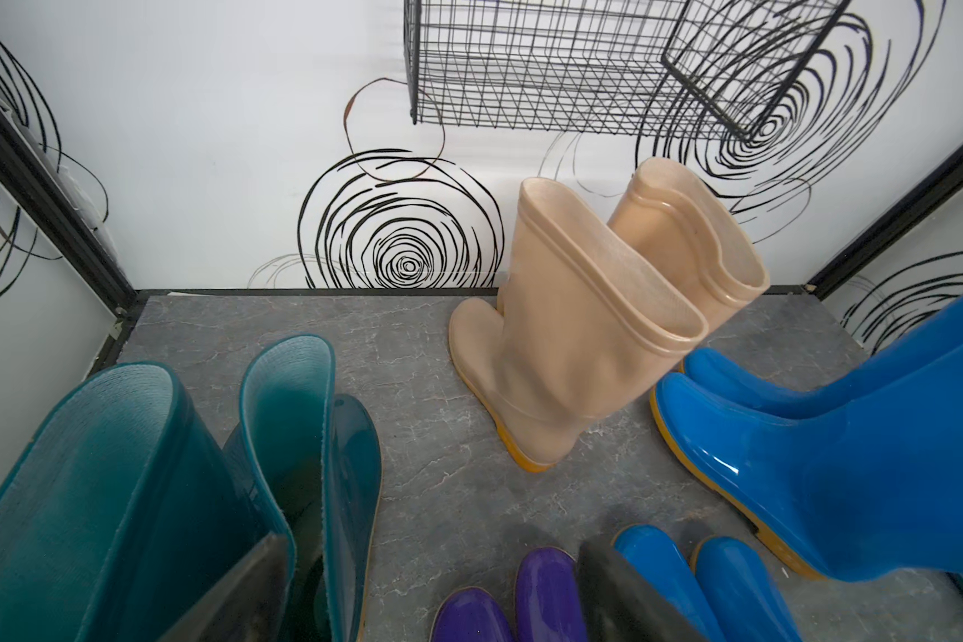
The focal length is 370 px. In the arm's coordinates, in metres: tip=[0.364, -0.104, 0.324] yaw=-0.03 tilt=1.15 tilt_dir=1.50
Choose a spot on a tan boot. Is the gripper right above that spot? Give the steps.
Tan boot: at (598, 325)
Where the gripper would land: (398, 627)
Gap right in the picture: about 0.124 m
Gap up in the picture: about 0.149 m
Picture right, in the arm's axes = (cos(yaw), sin(yaw)) = (cos(-0.03), sin(-0.03)) = (1.000, -0.030)
Picture up, in the arm's axes = (-sin(yaw), cos(yaw)) = (0.030, 1.000)
Move = gap right * picture right + gap up * picture up = 0.124 * (1.000, -0.030) + 0.149 * (0.030, 1.000) = (0.128, 0.145) m
New position = tip + move = (0.364, -0.104) + (0.128, 0.145) = (0.492, 0.041) m
Distance to move = sqrt(0.128^2 + 0.145^2) = 0.193 m
Lined up (within 0.02 m)? 0.193 >= 0.02, so no
